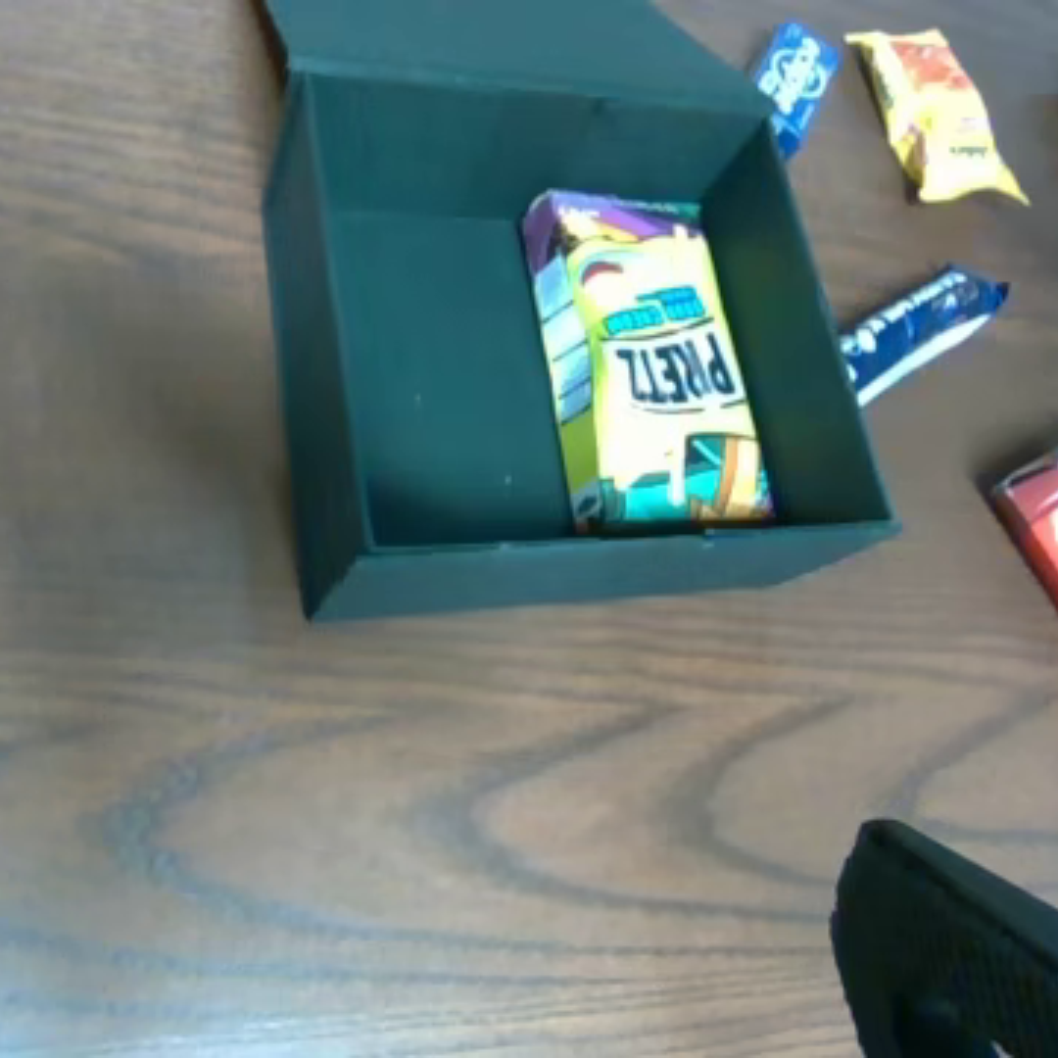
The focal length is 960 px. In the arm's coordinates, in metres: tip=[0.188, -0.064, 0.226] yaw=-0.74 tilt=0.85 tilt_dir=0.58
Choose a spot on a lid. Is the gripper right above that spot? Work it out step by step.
Lid: pixel (598, 45)
Spot straight below the gripper: (191, 881)
Gap right in the picture ≈ 0.136 m
Gap up in the picture ≈ 0.331 m
Picture right, in the arm's axes = (cos(yaw), sin(yaw)) = (cos(-0.74), sin(-0.74)) = (0.738, -0.674)
Picture up, in the arm's axes = (-sin(yaw), cos(yaw)) = (0.674, 0.738)
Move = gap right × picture right + gap up × picture up = 0.136 × (0.738, -0.674) + 0.331 × (0.674, 0.738) = (0.323, 0.153) m
Goal = tip + move = (0.188, -0.064) + (0.323, 0.153) = (0.511, 0.089) m
Length of the move = √(0.323² + 0.153²) = 0.357 m
Lined up (within 0.02 m)? 0.357 ≥ 0.02, so no
